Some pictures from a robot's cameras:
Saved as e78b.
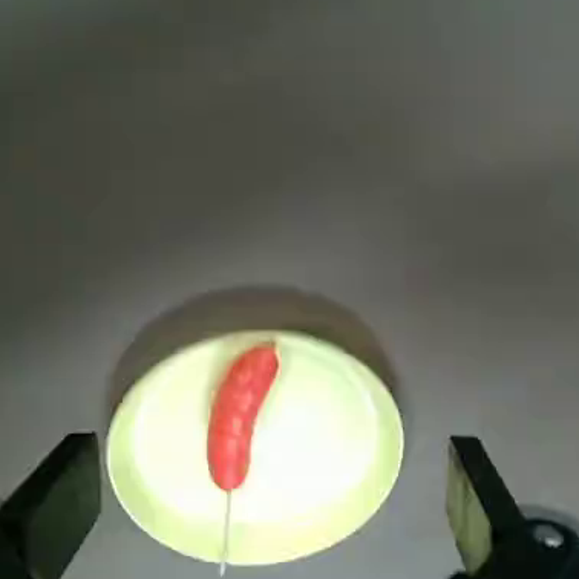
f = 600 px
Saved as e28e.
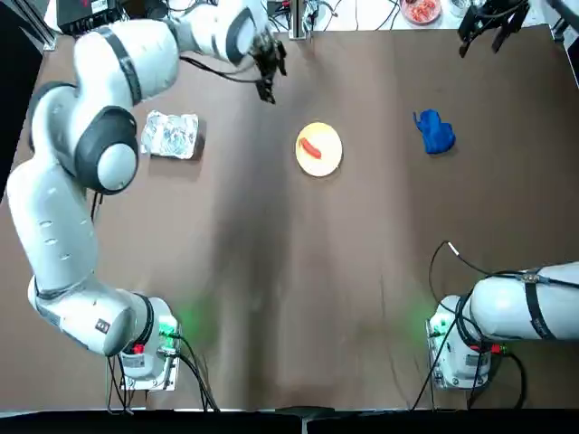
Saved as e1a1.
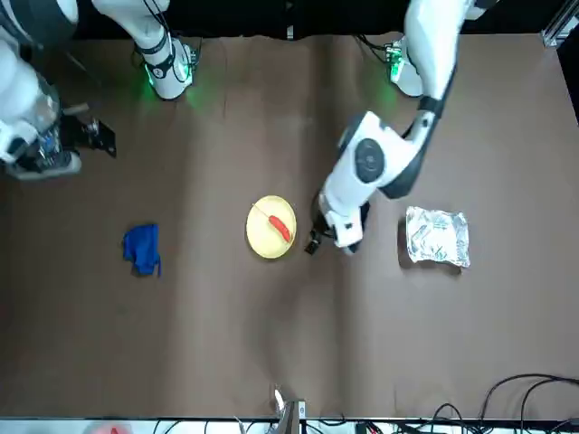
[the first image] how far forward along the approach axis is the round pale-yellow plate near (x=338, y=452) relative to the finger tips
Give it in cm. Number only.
24.0

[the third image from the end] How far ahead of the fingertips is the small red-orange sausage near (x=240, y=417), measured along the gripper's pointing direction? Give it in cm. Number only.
20.6

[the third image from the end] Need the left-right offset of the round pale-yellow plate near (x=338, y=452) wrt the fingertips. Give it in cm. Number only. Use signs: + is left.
-2.4

